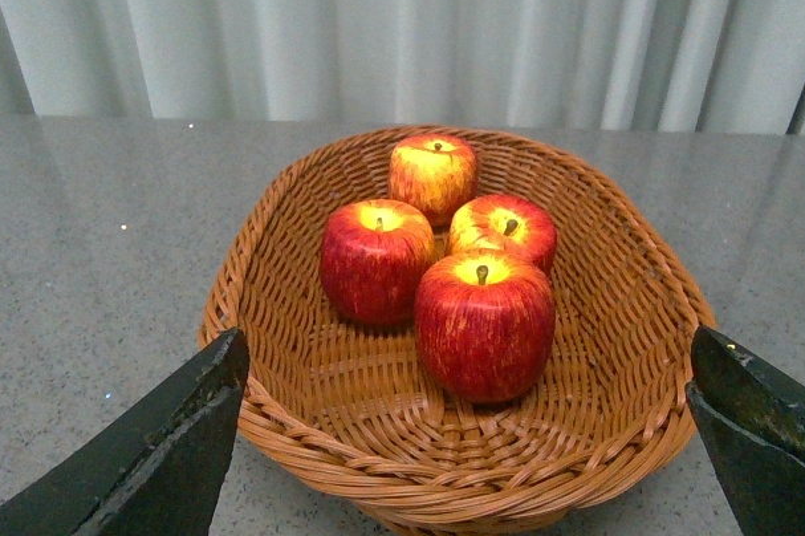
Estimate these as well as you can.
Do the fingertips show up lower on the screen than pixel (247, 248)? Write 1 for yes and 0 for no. 1
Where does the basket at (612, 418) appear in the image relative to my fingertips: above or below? Below
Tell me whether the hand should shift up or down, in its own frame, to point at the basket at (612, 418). Down
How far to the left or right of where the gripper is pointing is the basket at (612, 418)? Right 8.5 cm
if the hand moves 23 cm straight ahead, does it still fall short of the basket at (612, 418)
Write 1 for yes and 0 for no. 0
